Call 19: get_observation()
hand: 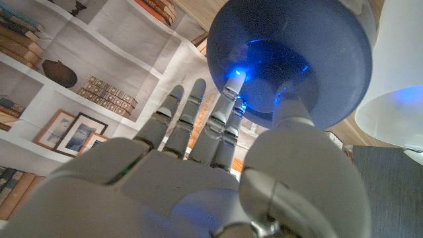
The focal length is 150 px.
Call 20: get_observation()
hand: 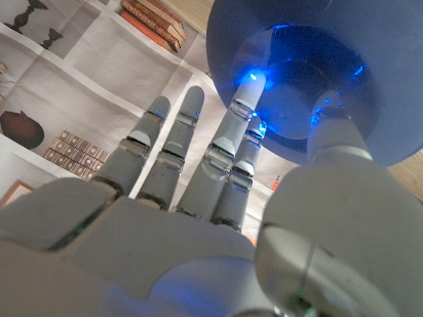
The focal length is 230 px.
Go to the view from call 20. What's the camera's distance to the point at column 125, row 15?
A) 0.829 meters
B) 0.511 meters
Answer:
B)
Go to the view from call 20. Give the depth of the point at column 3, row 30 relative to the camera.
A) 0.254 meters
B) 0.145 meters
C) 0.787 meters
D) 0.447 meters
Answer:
D)
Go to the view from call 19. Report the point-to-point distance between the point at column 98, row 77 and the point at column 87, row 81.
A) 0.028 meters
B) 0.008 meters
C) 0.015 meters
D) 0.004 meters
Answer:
A)
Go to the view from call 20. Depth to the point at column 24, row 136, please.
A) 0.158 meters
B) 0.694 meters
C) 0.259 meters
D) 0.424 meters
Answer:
D)
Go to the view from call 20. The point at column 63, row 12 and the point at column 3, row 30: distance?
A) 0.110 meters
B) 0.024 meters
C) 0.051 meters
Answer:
A)
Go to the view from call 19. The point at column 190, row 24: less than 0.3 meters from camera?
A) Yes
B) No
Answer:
B)
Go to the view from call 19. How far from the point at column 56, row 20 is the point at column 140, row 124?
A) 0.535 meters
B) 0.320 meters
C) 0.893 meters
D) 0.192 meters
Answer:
B)
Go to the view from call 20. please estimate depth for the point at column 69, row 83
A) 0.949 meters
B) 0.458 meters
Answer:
B)
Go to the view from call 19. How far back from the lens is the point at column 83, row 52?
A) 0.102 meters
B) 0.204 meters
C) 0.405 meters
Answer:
C)
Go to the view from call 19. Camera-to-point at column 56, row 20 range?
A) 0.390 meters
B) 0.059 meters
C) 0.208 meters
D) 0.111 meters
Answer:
A)
